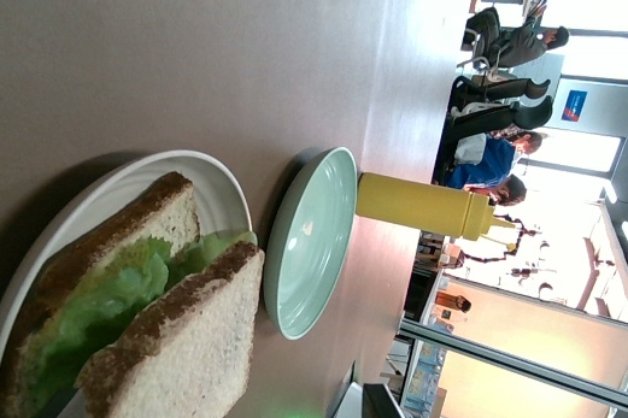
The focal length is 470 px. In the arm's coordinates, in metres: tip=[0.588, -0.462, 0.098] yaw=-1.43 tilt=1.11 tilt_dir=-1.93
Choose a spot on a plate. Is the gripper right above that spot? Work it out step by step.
Plate: pixel (307, 243)
Where the gripper would land: (105, 339)
Error right in the image ≈ 0.309 m
Error up in the image ≈ -0.148 m, after correcting for the viewing angle (in raw pixels, the point is above the landing spot)
Image right, in the arm's axes = (cos(yaw), sin(yaw)) = (cos(-1.43), sin(-1.43)) = (0.140, -0.990)
Image up, in the arm's axes = (-sin(yaw), cos(yaw)) = (0.990, 0.140)
Move = error right × image right + error up × image up = 0.309 × (0.140, -0.990) + (-0.148) × (0.990, 0.140) = (-0.103, -0.327) m
Goal = tip + move = (0.588, -0.462) + (-0.103, -0.327) = (0.485, -0.789) m
Length of the move = √((-0.103)² + (-0.327)²) = 0.343 m
Lined up (within 0.02 m)? 0.343 ≥ 0.02, so no
